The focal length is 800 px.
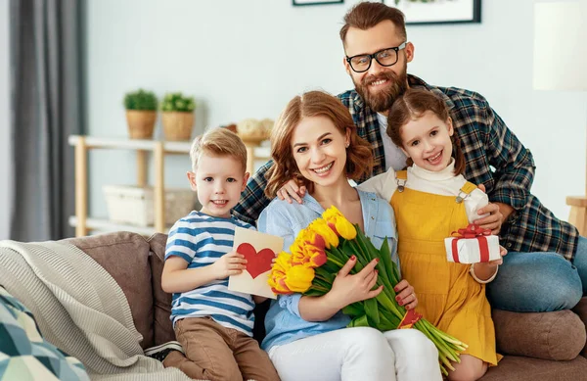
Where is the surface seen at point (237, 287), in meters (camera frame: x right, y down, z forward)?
(-0.15, 0.25, 2.08)

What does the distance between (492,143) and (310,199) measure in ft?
2.59

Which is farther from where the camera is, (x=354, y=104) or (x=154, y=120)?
(x=154, y=120)

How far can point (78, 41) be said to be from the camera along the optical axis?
520cm

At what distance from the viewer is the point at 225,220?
2.22 meters

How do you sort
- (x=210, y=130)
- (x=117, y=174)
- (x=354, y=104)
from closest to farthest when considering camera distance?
(x=210, y=130)
(x=354, y=104)
(x=117, y=174)

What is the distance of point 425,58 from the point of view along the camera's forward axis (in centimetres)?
392

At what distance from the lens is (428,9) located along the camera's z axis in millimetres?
3881

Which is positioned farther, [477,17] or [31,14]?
[31,14]

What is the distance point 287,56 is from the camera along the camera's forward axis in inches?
173

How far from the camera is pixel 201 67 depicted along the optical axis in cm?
472

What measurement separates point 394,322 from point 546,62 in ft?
5.53

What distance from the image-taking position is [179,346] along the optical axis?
2.08m

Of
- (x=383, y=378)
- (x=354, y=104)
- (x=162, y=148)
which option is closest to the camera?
(x=383, y=378)

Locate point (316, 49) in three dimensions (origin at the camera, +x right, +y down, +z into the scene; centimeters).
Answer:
(12, -76, 428)

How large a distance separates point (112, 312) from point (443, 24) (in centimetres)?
243

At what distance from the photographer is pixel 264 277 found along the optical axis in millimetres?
2107

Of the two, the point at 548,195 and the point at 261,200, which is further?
the point at 548,195

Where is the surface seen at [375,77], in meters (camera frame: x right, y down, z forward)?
(0.27, -0.37, 2.61)

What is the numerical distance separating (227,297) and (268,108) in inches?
97.3

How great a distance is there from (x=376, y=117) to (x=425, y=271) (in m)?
0.65

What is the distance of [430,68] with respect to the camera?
12.8ft

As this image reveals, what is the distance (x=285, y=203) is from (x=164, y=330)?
1.61 feet
